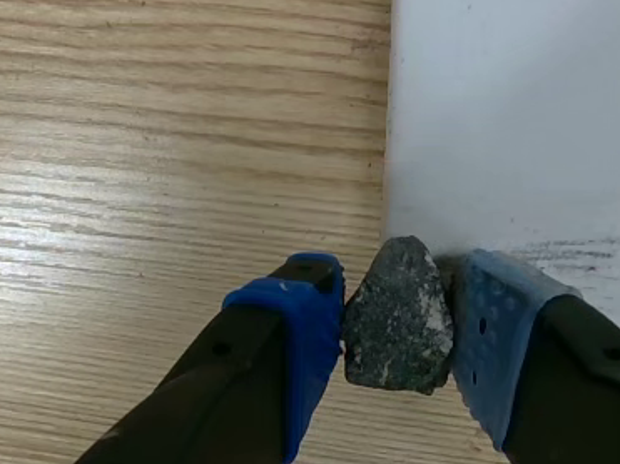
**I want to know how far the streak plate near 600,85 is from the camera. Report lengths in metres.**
Roughly 0.099 metres.

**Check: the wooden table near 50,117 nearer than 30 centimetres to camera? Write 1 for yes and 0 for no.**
1

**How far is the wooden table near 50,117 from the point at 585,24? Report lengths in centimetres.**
9.9 centimetres

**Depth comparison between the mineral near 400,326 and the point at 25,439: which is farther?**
The point at 25,439 is the more distant one.

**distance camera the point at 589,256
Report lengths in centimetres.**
Maybe 10.9 centimetres.

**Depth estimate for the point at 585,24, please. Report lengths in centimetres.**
Depth: 9.6 centimetres.

